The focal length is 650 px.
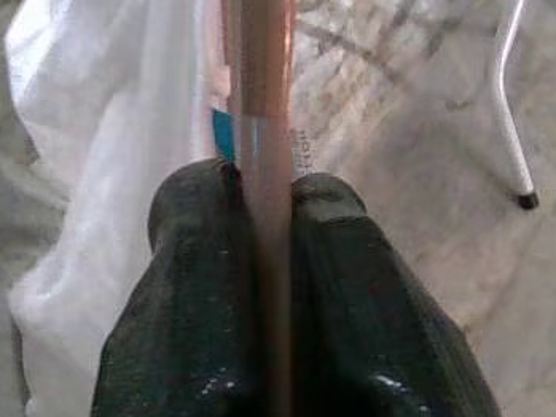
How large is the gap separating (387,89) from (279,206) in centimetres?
102.4

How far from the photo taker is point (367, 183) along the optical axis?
98.3 centimetres

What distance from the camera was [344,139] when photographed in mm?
1001

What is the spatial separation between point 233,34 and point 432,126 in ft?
3.402

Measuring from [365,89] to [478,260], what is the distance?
315 millimetres

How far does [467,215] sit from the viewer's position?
1.028 metres

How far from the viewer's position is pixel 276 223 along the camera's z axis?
7.8cm

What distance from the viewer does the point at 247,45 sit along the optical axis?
0.073m

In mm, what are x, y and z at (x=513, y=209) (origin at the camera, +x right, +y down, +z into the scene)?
(369, 1, 1064)

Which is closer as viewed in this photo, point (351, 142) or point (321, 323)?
point (321, 323)

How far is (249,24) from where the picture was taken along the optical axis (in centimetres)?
7.1

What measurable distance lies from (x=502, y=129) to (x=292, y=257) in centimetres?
101.6

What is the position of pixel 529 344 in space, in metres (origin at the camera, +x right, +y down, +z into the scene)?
(0.361, 0.196, 0.981)

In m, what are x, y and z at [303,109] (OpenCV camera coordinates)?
(0.037, -0.152, 0.995)

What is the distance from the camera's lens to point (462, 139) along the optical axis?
1084mm

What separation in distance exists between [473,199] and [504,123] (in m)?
0.124

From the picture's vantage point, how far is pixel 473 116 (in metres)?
1.111

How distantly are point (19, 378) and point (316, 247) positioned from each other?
2.420 ft

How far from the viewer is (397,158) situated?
1.021 m
